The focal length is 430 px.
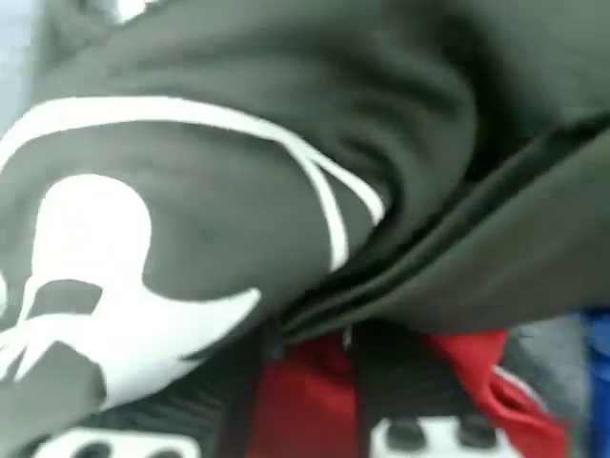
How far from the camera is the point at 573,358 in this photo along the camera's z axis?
4.62 inches

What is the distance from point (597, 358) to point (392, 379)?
66mm

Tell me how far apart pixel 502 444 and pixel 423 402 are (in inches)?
0.62

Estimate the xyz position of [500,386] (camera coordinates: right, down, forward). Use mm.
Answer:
(50, 40, 109)

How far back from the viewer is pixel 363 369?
0.096 meters

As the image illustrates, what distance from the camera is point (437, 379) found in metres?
0.094

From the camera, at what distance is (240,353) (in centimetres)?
10.3

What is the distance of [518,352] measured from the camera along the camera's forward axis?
118mm

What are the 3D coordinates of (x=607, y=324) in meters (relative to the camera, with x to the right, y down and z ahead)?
(0.080, 0.025, 0.113)

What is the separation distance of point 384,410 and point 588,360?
7.1cm

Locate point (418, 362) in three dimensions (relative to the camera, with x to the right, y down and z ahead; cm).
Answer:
(2.7, 3.0, 10.0)

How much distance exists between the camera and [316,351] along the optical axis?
0.111 m

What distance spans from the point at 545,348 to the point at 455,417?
52mm

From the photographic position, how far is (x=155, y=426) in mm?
77

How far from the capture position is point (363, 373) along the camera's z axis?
0.311 feet

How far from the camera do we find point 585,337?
11.5 cm
